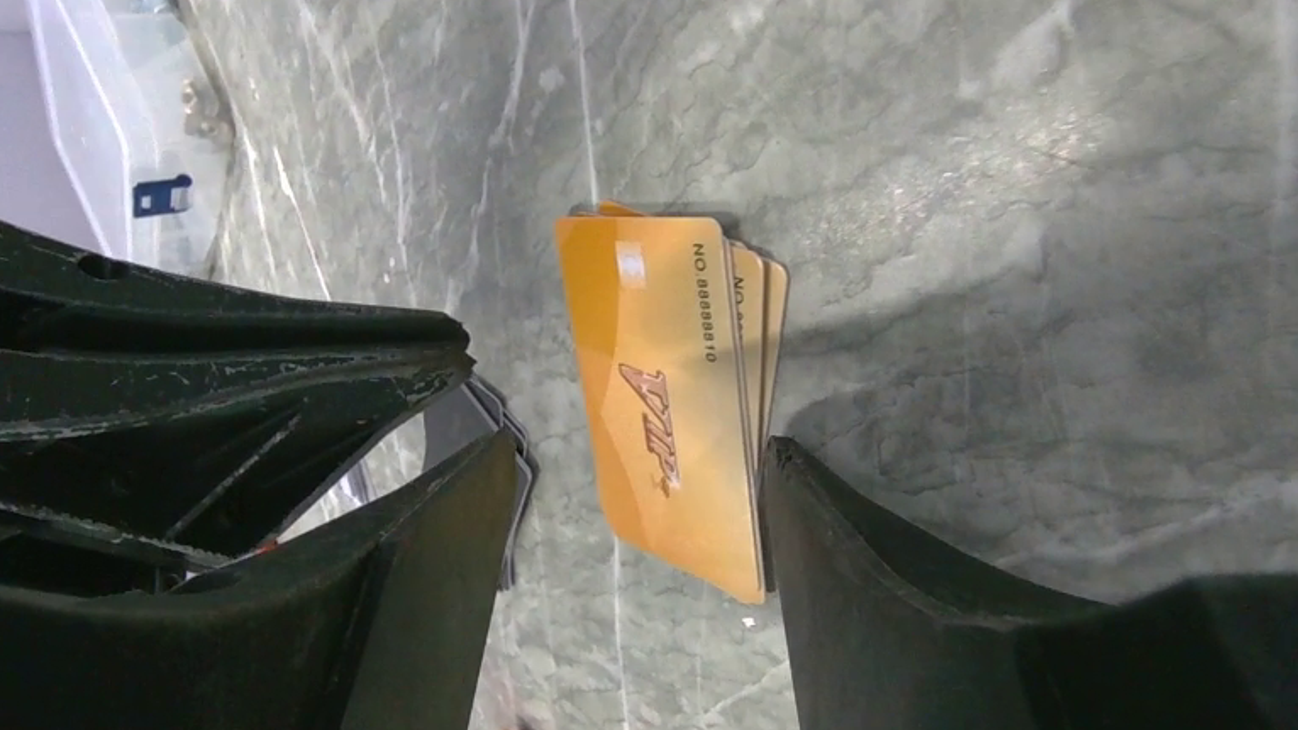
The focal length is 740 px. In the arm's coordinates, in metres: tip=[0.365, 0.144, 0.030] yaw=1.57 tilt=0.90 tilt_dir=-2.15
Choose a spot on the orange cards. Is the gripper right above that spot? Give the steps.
Orange cards: pixel (665, 403)
Spot straight below the gripper: (705, 417)
Offset right in the picture ~ -0.012 m
Offset up in the picture ~ -0.001 m
Picture right, in the arm's axes = (cos(yaw), sin(yaw)) = (cos(1.57), sin(1.57)) = (0.001, 1.000)
Picture up, in the arm's axes = (-sin(yaw), cos(yaw)) = (-1.000, 0.001)
Move = offset right * picture right + offset up * picture up = -0.012 * (0.001, 1.000) + (-0.001) * (-1.000, 0.001) = (0.001, -0.012) m
Goal = tip + move = (0.365, 0.144) + (0.001, -0.012) = (0.366, 0.132) m
Length of the move = sqrt(0.001**2 + (-0.012)**2) = 0.012 m
Lined up (within 0.02 m)? 0.012 < 0.02, so yes
